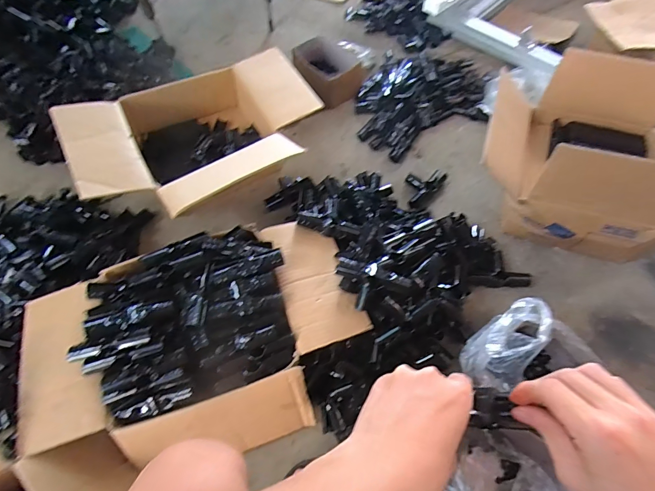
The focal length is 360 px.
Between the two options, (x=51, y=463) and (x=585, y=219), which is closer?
(x=51, y=463)

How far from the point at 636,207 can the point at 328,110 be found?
788mm

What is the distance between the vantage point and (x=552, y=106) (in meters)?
0.919

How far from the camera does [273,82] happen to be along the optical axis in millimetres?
965

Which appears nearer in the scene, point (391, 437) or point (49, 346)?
point (391, 437)

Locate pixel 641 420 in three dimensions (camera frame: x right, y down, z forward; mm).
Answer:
(215, 120, 248)

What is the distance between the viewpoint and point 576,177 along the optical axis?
0.726 metres

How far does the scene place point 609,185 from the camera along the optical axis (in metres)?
0.722

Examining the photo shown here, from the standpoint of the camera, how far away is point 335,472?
0.242 m

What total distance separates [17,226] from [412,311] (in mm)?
894

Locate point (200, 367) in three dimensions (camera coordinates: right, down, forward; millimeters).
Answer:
(-206, 199, 588)

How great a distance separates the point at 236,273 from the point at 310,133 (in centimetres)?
56.7

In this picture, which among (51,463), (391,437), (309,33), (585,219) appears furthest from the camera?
(309,33)

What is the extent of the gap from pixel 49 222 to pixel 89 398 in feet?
1.452

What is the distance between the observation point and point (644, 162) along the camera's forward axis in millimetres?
677

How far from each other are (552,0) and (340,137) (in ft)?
4.253

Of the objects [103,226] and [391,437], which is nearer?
[391,437]

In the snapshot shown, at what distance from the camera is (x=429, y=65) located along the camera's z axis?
43.38 inches

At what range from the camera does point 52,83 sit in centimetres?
96.5

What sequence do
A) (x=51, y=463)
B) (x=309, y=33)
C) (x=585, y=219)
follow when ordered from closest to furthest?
1. (x=51, y=463)
2. (x=585, y=219)
3. (x=309, y=33)

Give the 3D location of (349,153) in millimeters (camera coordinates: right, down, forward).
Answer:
(62, -259, 1017)

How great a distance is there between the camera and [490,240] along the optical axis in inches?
32.83

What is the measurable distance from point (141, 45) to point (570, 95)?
1.349m
